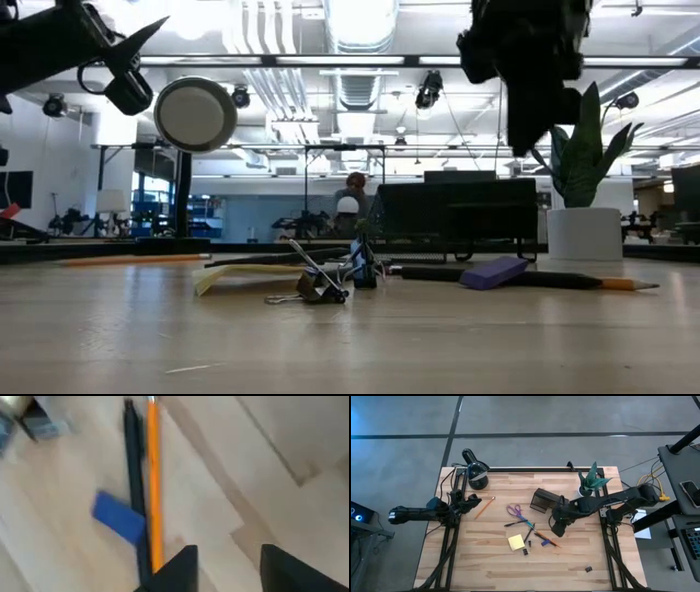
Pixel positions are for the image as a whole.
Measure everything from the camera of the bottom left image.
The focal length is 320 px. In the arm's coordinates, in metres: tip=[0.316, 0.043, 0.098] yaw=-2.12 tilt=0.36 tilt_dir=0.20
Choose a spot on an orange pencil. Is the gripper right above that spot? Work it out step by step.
Orange pencil: at (154, 470)
Where the gripper would land: (260, 520)
Error right in the picture ≈ -0.075 m
Error up in the picture ≈ 0.034 m
Picture right, in the arm's axes = (cos(yaw), sin(yaw)) = (cos(-2.12), sin(-2.12)) = (-0.522, -0.853)
Picture up, in the arm's axes = (-sin(yaw), cos(yaw)) = (0.853, -0.522)
Move = error right × picture right + error up × picture up = -0.075 × (-0.522, -0.853) + 0.034 × (0.853, -0.522) = (0.068, 0.046) m
Goal = tip + move = (0.316, 0.043) + (0.068, 0.046) = (0.384, 0.089) m
Length of the move = √(0.068² + 0.046²) = 0.082 m
Lined up (within 0.02 m)? 0.082 ≥ 0.02, so no
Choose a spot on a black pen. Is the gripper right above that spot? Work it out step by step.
Black pen: at (132, 460)
Where the gripper would land: (260, 520)
Error right in the picture ≈ -0.091 m
Error up in the picture ≈ 0.041 m
Picture right, in the arm's axes = (cos(yaw), sin(yaw)) = (cos(-2.12), sin(-2.12)) = (-0.522, -0.853)
Picture up, in the arm's axes = (-sin(yaw), cos(yaw)) = (0.853, -0.522)
Move = error right × picture right + error up × picture up = -0.091 × (-0.522, -0.853) + 0.041 × (0.853, -0.522) = (0.082, 0.056) m
Goal = tip + move = (0.316, 0.043) + (0.082, 0.056) = (0.398, 0.099) m
Length of the move = √(0.082² + 0.056²) = 0.099 m
Lined up (within 0.02 m)? 0.099 ≥ 0.02, so no
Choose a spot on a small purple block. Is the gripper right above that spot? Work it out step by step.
Small purple block: at (118, 519)
Where the gripper would land: (260, 520)
Error right in the picture ≈ -0.099 m
Error up in the picture ≈ -0.001 m
Picture right, in the arm's axes = (cos(yaw), sin(yaw)) = (cos(-2.12), sin(-2.12)) = (-0.522, -0.853)
Picture up, in the arm's axes = (-sin(yaw), cos(yaw)) = (0.853, -0.522)
Move = error right × picture right + error up × picture up = -0.099 × (-0.522, -0.853) + (-0.001) × (0.853, -0.522) = (0.051, 0.085) m
Goal = tip + move = (0.316, 0.043) + (0.051, 0.085) = (0.367, 0.128) m
Length of the move = √(0.051² + 0.085²) = 0.099 m
Lined up (within 0.02 m)? 0.099 ≥ 0.02, so no
